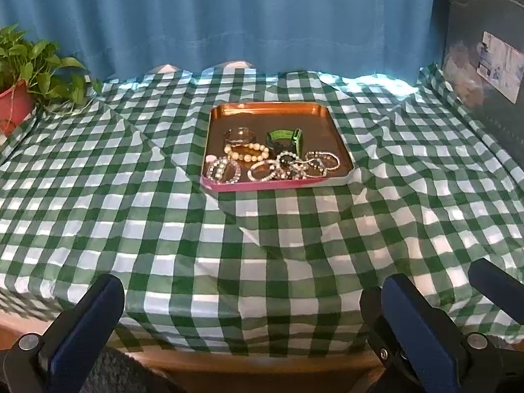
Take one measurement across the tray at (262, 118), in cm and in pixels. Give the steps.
Actual span ≈ 25.8 cm
Edge pixels: (206, 149), (343, 140)
Apparent span = √((343 - 206)² + (149 - 140)²) = 137 px
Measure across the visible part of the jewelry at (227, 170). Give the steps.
Actual span ≈ 5.5 cm
Edge pixels: (207, 170), (240, 170)
Apparent span = 240 - 207 = 33 px
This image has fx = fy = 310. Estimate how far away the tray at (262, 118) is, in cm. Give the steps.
Depth = focal length × actual span / apparent span = 310 × 25.8 / 137 = 58.4 cm
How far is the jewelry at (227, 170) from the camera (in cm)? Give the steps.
Depth = focal length × actual span / apparent span = 310 × 5.5 / 33 = 51.7 cm
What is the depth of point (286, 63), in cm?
72.8
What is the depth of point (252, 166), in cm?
51.0
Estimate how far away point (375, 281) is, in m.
0.346
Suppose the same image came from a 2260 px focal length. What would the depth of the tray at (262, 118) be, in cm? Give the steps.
Depth = focal length × actual span / apparent span = 2260 × 25.8 / 137 = 425.6 cm
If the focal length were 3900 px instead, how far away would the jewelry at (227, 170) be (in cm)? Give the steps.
Depth = focal length × actual span / apparent span = 3900 × 5.5 / 33 = 650.0 cm
